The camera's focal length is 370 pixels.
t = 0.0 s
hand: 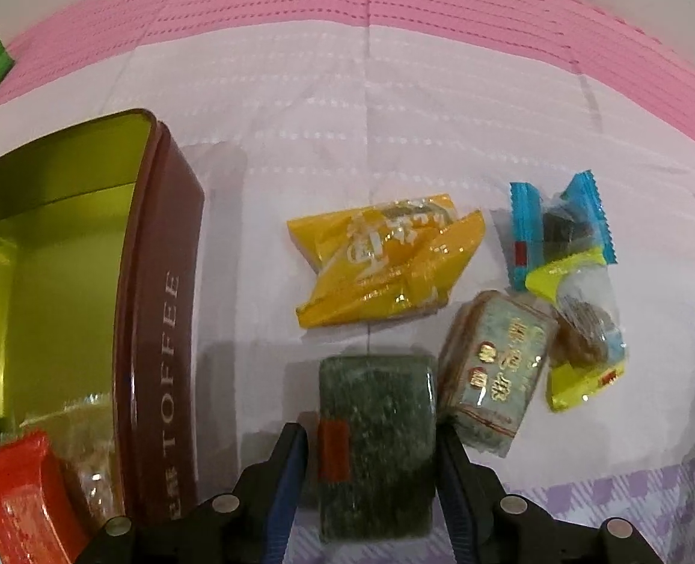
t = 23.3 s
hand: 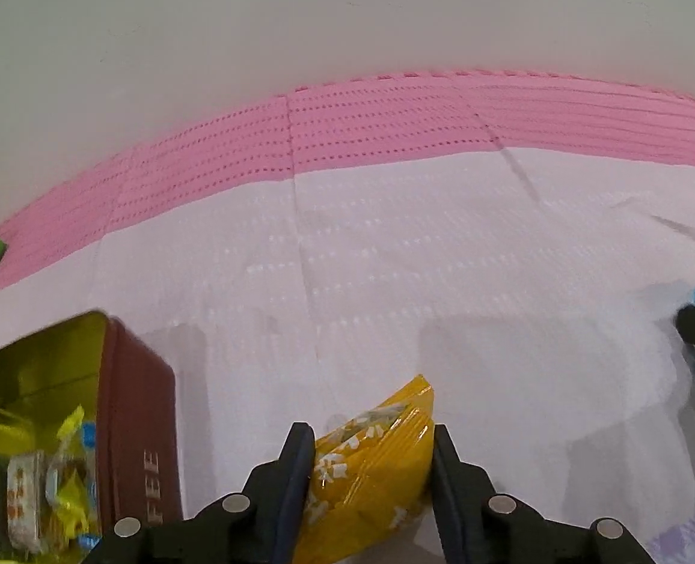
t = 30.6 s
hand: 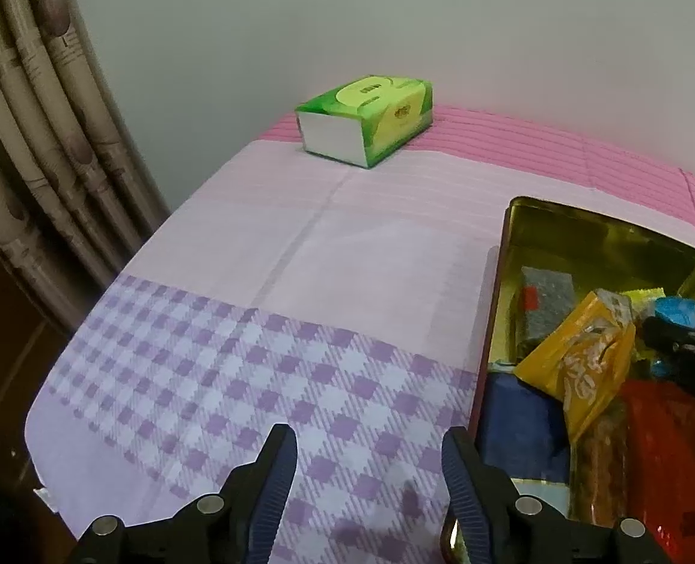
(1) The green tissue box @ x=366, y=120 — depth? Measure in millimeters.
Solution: 336 mm.
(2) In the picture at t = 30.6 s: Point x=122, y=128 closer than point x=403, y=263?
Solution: no
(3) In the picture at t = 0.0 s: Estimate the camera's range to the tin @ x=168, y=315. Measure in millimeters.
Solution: Looks like 112 mm.
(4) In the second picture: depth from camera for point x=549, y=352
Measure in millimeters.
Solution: Depth: 141 mm.
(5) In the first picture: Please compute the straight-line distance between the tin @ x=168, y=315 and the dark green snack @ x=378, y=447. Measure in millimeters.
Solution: roughly 80 mm
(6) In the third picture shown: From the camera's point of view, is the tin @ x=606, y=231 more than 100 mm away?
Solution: yes
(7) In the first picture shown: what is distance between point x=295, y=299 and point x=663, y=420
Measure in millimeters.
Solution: Best guess: 186 mm.
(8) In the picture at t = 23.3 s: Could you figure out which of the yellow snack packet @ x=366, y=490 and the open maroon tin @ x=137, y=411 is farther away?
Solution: the open maroon tin
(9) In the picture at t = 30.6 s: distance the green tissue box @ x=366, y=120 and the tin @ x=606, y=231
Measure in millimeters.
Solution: Just about 235 mm.
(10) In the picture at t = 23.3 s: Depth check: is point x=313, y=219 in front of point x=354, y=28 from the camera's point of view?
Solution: yes
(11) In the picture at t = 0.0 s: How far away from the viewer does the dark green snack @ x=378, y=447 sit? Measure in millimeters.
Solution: It's 101 mm away.
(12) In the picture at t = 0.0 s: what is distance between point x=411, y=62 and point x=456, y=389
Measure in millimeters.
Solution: It's about 172 mm.
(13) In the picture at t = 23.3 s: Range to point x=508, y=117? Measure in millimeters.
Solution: It's about 263 mm away.
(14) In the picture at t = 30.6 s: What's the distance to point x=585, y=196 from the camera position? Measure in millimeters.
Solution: Roughly 311 mm.
